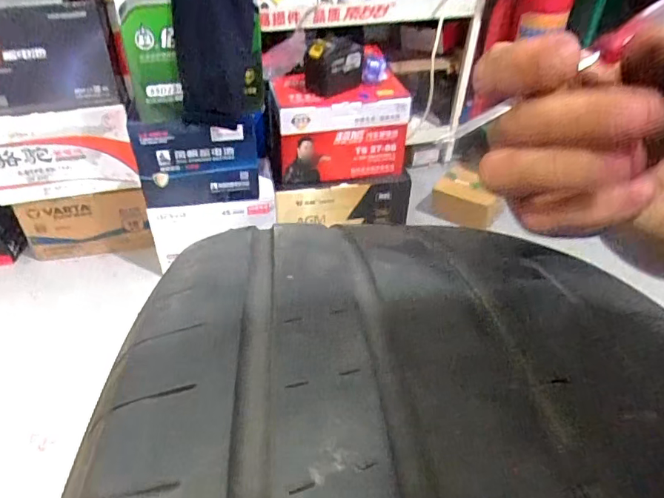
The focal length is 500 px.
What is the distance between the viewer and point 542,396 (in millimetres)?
155

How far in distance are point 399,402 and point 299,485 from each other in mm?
39

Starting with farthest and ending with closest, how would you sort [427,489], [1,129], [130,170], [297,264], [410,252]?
[130,170], [1,129], [410,252], [297,264], [427,489]

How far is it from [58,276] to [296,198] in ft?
1.92

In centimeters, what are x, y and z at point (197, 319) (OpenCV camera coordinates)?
(-4.9, 2.6, 17.8)

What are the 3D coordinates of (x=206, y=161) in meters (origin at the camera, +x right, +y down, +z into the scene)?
(-0.250, -0.174, 0.969)

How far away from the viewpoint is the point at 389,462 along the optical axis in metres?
0.13

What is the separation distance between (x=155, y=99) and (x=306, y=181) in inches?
14.18

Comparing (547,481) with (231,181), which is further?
(231,181)

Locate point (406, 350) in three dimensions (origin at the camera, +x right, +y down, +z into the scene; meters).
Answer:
(0.024, 0.033, 0.164)

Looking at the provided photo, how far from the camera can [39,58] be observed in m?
0.83

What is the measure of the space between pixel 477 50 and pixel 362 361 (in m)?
1.24

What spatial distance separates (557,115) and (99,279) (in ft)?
3.72

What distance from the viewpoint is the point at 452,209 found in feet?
4.19

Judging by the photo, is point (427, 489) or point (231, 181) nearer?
point (427, 489)

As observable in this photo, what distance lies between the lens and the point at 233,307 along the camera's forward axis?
18.1 centimetres

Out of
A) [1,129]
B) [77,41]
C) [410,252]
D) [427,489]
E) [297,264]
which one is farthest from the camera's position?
[1,129]

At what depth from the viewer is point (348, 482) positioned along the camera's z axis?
0.12m

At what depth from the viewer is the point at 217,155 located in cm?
96.9

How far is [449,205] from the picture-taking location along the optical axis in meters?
1.27

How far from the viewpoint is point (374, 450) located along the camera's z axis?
0.13 meters

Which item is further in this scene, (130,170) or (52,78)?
(130,170)

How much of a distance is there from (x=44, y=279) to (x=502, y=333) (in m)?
1.17
